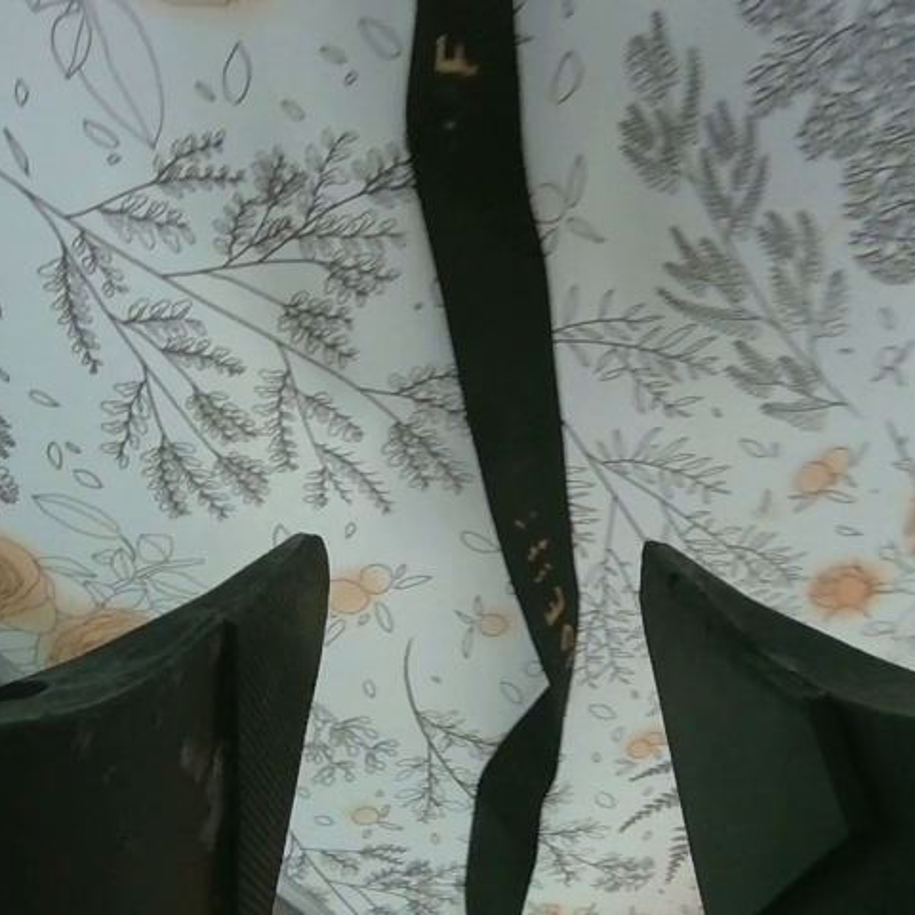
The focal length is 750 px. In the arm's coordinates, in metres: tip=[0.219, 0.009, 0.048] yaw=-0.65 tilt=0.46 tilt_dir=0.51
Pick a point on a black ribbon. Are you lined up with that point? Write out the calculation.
Black ribbon: at (464, 100)
Where the gripper would land: (450, 462)
Gap right in the picture ≈ 0.004 m
Gap up in the picture ≈ 0.081 m
Picture right, in the arm's axes = (cos(yaw), sin(yaw)) = (cos(-0.65), sin(-0.65)) = (0.796, -0.605)
Picture up, in the arm's axes = (-sin(yaw), cos(yaw)) = (0.605, 0.796)
Move = gap right * picture right + gap up * picture up = 0.004 * (0.796, -0.605) + 0.081 * (0.605, 0.796) = (0.052, 0.062) m
Target = tip + move = (0.219, 0.009) + (0.052, 0.062) = (0.271, 0.071) m
Length of the move = sqrt(0.052^2 + 0.062^2) = 0.081 m
Lined up (within 0.02 m)? 0.081 >= 0.02, so no
